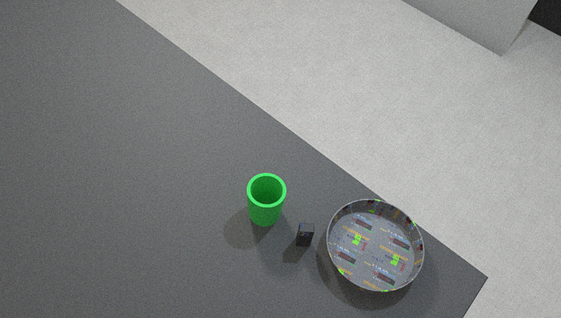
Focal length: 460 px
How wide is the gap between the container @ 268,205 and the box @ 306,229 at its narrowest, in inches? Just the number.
1.4
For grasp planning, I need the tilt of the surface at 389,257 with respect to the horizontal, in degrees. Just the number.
0
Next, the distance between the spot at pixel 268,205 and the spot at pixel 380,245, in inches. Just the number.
7.3
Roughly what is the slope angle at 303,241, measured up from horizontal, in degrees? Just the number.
90
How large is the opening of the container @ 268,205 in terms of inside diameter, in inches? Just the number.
1.8
